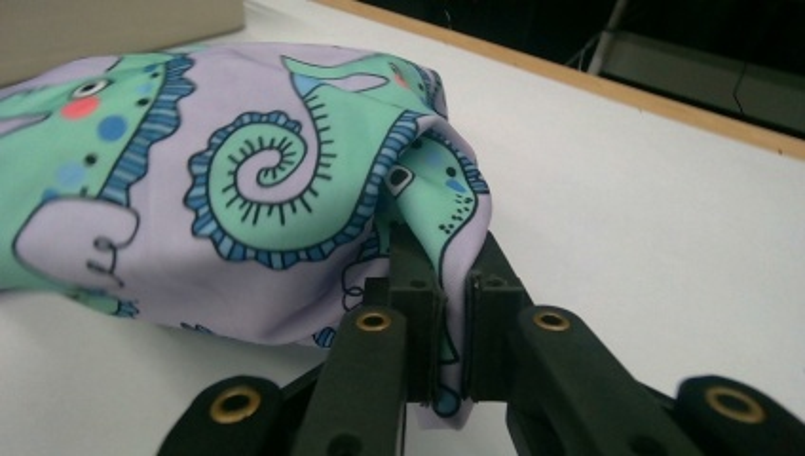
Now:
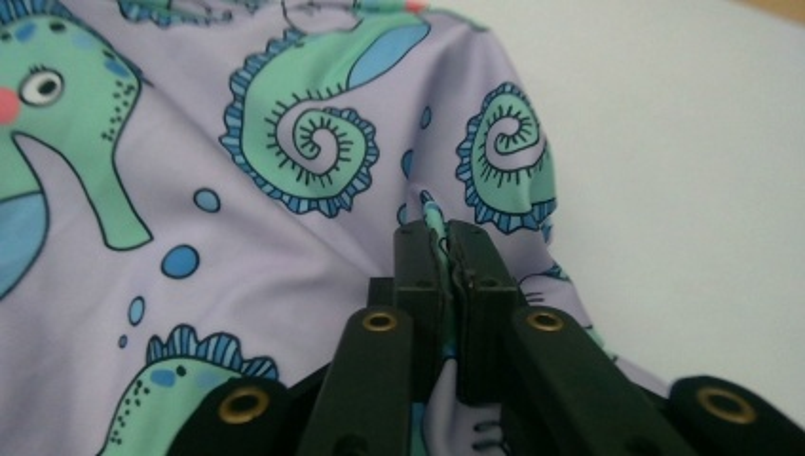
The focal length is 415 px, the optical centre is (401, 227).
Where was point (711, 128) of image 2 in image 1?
[559, 154]
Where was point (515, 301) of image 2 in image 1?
on the gripper
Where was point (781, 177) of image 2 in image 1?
[600, 179]
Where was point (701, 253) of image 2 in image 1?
[551, 216]
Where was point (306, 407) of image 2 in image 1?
on the gripper
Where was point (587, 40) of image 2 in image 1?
[483, 108]
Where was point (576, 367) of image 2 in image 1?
on the gripper
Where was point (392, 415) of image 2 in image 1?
on the gripper
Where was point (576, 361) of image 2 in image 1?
on the gripper
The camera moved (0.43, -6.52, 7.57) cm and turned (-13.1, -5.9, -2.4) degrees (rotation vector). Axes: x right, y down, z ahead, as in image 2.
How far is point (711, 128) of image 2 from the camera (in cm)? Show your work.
Same point in image 1: (559, 154)
Lens distortion: small
Corrected for the turn = (559, 154) rotated by (13.1, 5.9, 2.4) degrees = (629, 52)
Disparity in x = 629 - 711 = -82 px
Pixels from centre = 629 - 401 = 228 px
Depth = (focal length * move right - pixels from centre * move ahead) / disparity = (415 * 0.43 - 228 * 7.57) / (-82) = (178.45 - 1725.96) / (-82) = -1547.51 / (-82) = 18.9 cm
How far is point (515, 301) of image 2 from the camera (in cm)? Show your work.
Same point in image 1: it moves with the camera, so can't triangulate
Depth ~ 7.8 cm
